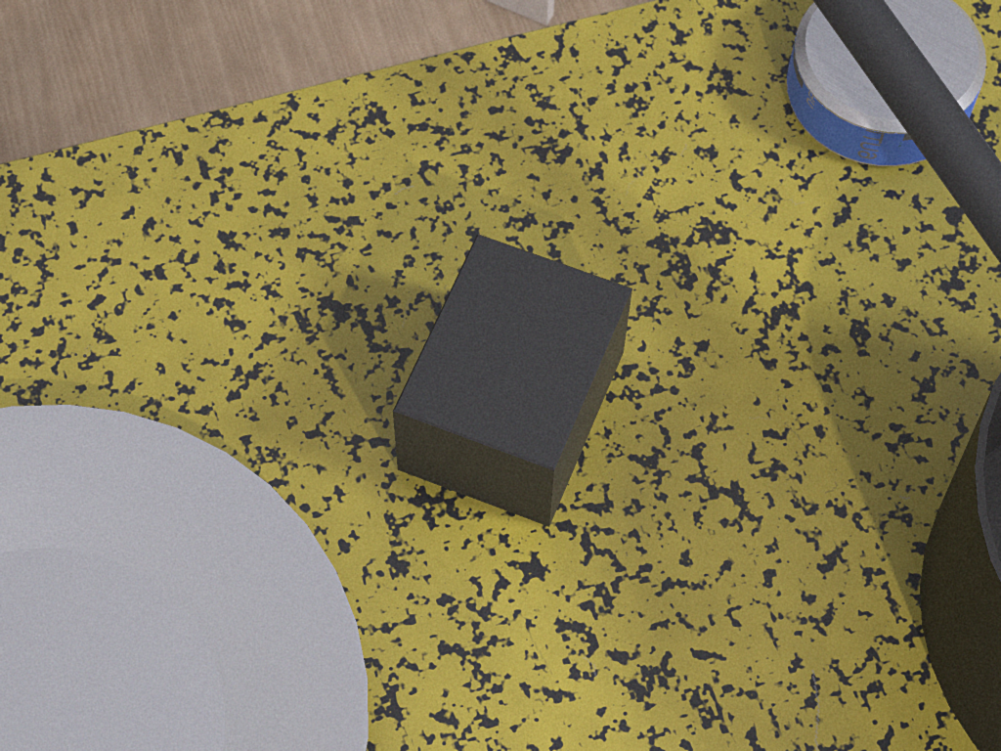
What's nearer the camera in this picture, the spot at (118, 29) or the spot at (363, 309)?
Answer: spot at (363, 309)
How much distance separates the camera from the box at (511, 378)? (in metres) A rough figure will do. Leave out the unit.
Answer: 0.79
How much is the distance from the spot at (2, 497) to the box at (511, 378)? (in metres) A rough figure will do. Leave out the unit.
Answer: 0.21
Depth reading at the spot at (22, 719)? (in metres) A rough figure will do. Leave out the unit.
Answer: 0.78
